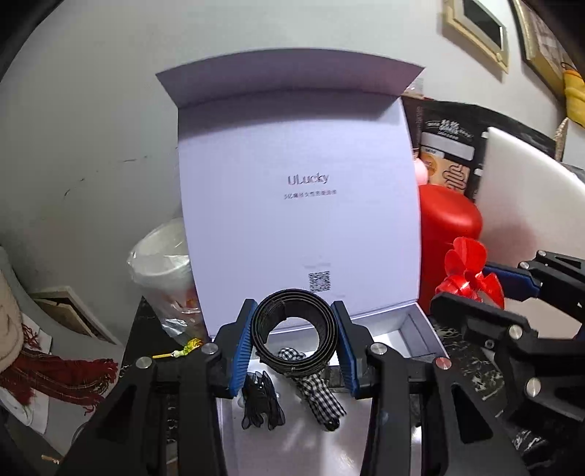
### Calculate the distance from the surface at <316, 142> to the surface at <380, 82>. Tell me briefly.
0.092 m

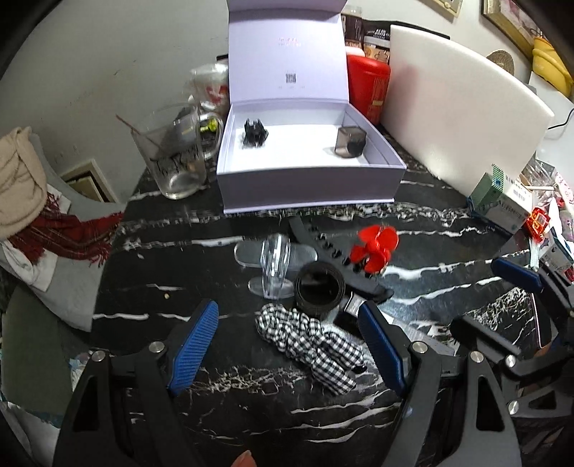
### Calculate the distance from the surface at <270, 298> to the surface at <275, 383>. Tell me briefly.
0.078 m

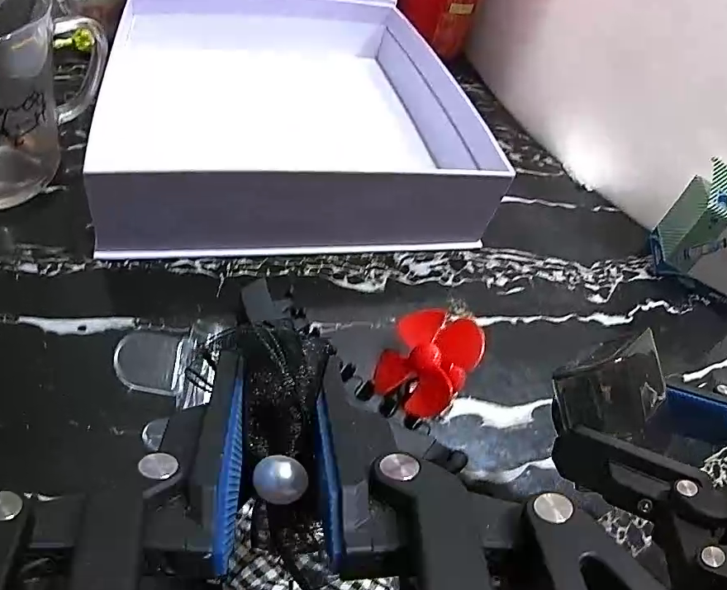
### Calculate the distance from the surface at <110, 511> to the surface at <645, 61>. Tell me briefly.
0.399 m

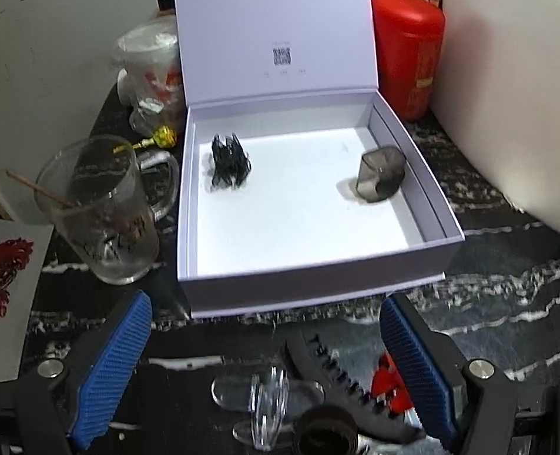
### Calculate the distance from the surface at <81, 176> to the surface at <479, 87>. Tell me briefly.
0.415 m

